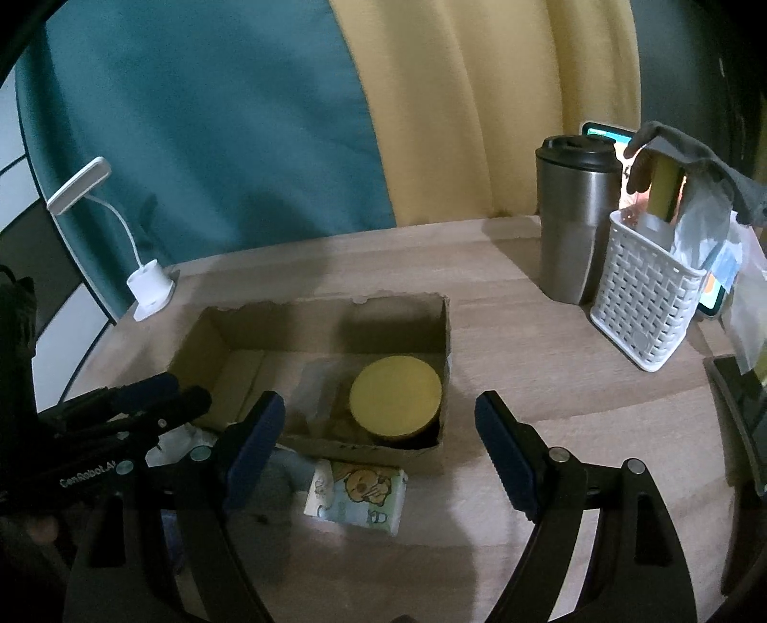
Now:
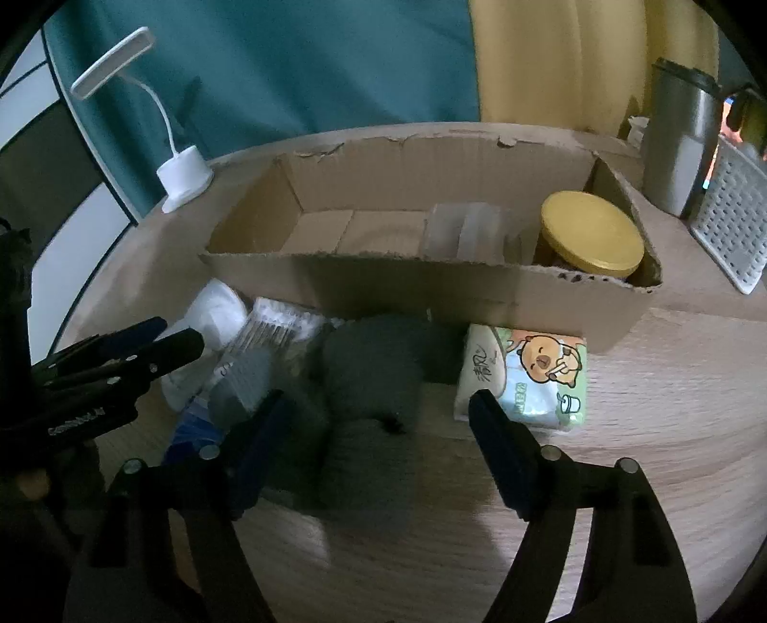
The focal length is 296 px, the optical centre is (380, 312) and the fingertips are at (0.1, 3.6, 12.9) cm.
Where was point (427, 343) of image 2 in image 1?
[293, 469]
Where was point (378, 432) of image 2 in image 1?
[254, 523]
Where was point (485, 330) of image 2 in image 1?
[326, 465]
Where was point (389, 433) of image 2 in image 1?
[261, 524]
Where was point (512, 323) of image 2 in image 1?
[346, 459]
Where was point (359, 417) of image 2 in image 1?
[244, 513]
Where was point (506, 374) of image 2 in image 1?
[334, 495]
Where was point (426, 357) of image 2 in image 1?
[292, 478]
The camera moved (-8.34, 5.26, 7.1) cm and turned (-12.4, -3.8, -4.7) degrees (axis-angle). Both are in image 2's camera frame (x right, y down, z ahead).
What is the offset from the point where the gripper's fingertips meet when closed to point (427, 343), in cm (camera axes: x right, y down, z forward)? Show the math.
Match in image 1: (293, 469)
Lens distortion: too large to triangulate
Depth ≈ 14.7 cm
Right of the camera = (x - centre x) × depth / focal length = (427 - 380) × 14.7 / 296 = 2.3 cm
Down from the camera = (y - centre y) × depth / focal length = (343 - 312) × 14.7 / 296 = 1.5 cm
From the fingertips = (right, down, depth) - fingertips = (2.3, 1.5, 14.7) - (0.1, 3.6, 12.9) = (2.2, -2.1, 1.8) cm
Would the fingertips close on that exact spot? no
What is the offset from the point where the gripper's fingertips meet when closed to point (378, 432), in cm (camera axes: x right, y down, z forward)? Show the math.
Match in image 1: (254, 523)
Lens distortion: too large to triangulate
Depth ≈ 11.2 cm
Right of the camera ≈ 0.0 cm
Down from the camera ≈ 4.8 cm
From the fingertips = (right, down, depth) - fingertips = (0.0, 4.8, 11.2) - (0.1, 3.6, 12.9) = (-0.1, 1.2, -1.7) cm
Would the fingertips close on that exact spot? yes
